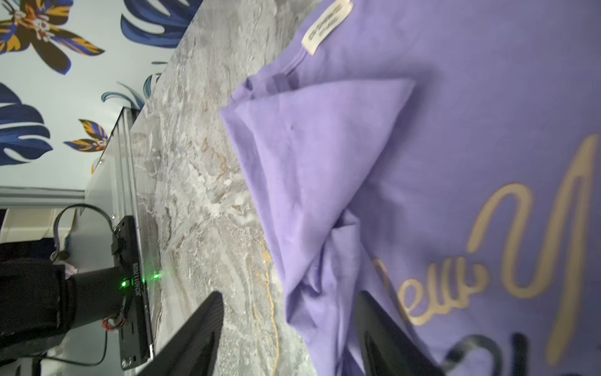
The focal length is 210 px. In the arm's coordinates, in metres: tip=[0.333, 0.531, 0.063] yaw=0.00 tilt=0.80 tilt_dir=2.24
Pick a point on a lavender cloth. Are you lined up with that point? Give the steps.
Lavender cloth: at (416, 143)
Where the gripper would land, going straight down: (322, 285)
Offset right in the picture ≈ 0.051 m
Offset up in the picture ≈ 0.074 m
Picture right, in the arm's axes = (cos(yaw), sin(yaw)) = (cos(0.00), sin(0.00)) = (1.000, 0.000)
Picture up, in the arm's axes = (-sin(yaw), cos(yaw)) = (0.000, 1.000)
Move = offset right × picture right + offset up × picture up = 0.051 × (1.000, 0.000) + 0.074 × (0.000, 1.000) = (0.051, 0.074) m
New position = tip + move = (0.333, 0.531) + (0.051, 0.074) = (0.384, 0.605) m
Length of the move = √(0.051² + 0.074²) = 0.090 m
Lined up (within 0.02 m)? 0.090 ≥ 0.02, so no
